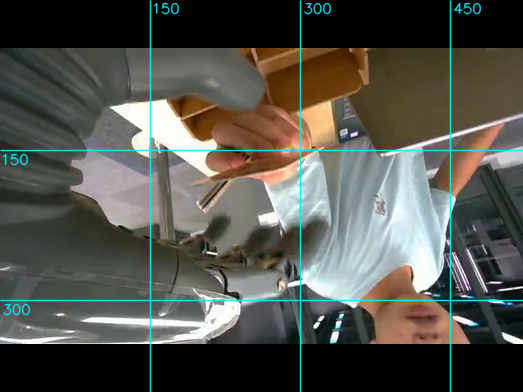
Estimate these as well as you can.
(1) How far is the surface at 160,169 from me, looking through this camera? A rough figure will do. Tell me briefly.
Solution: Roughly 5 ft.
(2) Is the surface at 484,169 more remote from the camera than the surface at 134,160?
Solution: yes
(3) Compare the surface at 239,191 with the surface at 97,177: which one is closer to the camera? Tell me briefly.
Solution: Should be the surface at 239,191.
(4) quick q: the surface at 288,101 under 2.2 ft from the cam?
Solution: yes
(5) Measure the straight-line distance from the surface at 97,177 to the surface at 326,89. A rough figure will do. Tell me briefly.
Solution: Roughly 7 ft in a straight line.
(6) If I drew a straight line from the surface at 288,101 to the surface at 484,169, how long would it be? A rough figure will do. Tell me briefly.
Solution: Around 14 ft.
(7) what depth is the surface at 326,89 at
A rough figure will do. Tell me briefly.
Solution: Close to 1 ft.
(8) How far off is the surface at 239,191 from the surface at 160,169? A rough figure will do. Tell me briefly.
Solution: approx 2 ft
